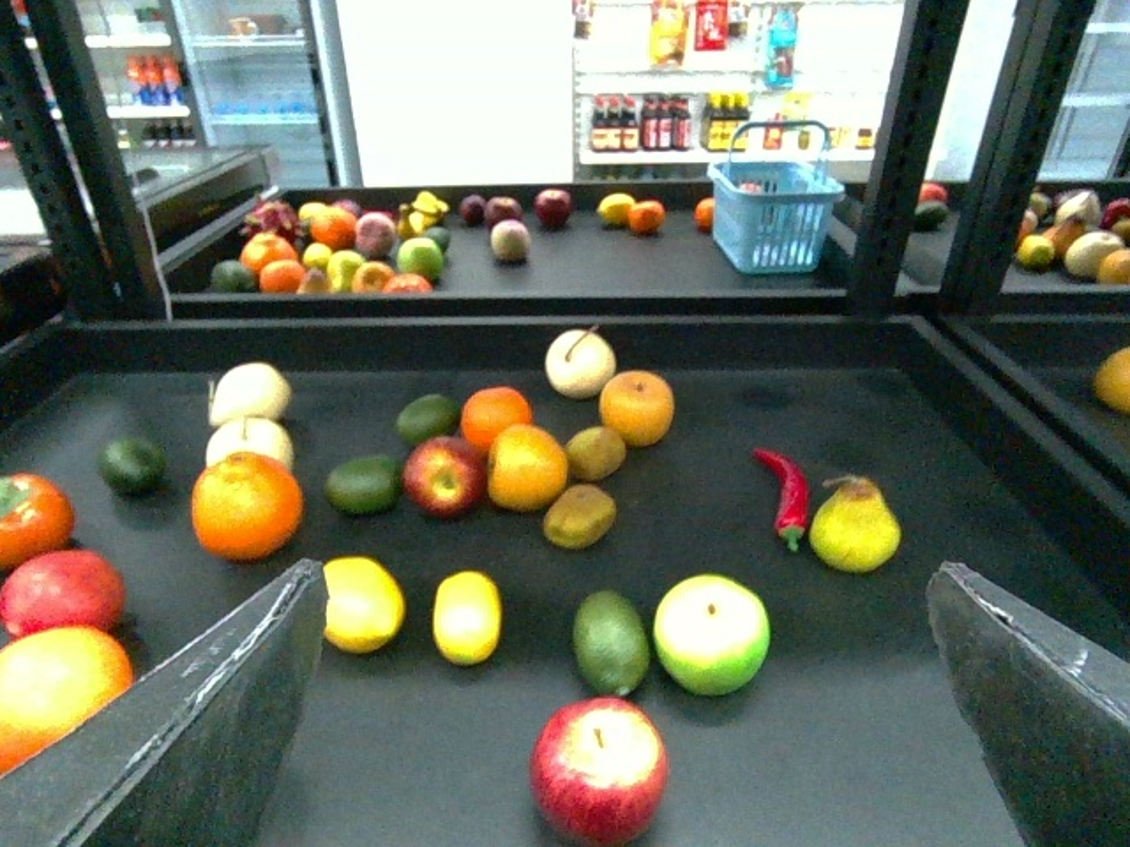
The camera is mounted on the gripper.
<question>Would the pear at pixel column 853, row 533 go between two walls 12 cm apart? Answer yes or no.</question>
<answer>Yes</answer>
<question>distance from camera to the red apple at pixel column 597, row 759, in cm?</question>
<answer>43 cm</answer>
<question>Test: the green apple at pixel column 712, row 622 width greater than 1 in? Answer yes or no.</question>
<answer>Yes</answer>
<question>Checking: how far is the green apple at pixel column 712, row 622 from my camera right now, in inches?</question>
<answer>21 in</answer>
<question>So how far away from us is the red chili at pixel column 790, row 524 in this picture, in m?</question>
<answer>0.67 m</answer>
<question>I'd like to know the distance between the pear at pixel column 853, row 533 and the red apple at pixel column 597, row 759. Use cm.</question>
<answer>33 cm</answer>
